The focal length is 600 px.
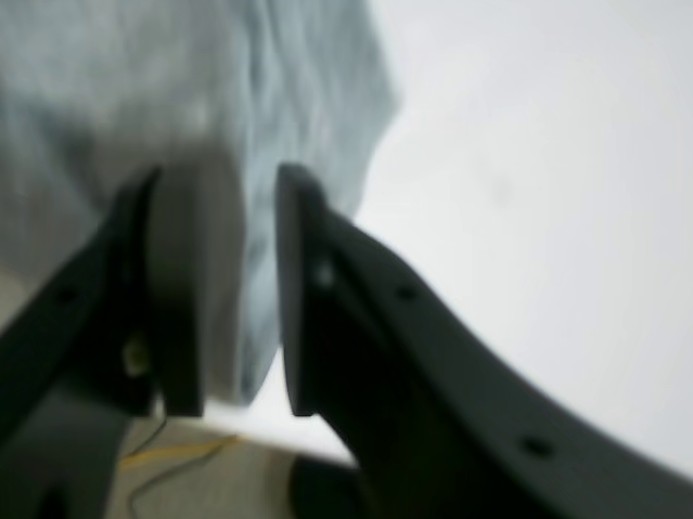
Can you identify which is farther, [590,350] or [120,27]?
[590,350]

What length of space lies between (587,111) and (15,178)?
0.567ft

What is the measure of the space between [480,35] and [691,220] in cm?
9.8

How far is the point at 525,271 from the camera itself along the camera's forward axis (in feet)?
0.666

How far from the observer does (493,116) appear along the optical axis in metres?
0.193

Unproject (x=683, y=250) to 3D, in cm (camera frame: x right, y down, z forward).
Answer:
(11.0, -0.3, 22.3)

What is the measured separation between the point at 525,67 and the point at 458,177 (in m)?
0.040

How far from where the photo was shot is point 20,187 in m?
0.133

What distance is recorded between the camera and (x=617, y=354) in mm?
218

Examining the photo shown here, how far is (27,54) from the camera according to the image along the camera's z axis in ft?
0.425

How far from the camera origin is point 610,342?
0.217 metres

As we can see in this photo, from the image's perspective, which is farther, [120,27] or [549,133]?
[549,133]

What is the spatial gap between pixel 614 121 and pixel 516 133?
3.5 centimetres

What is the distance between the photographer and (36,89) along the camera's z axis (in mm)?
131

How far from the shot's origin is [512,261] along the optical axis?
201 mm

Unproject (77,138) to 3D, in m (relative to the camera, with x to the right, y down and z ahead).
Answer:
(-0.066, -0.030, 0.135)

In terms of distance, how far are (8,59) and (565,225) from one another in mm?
172

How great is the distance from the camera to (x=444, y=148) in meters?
0.189

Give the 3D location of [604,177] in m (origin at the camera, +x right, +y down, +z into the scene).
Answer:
(0.081, -0.027, 0.209)

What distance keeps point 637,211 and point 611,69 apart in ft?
0.154
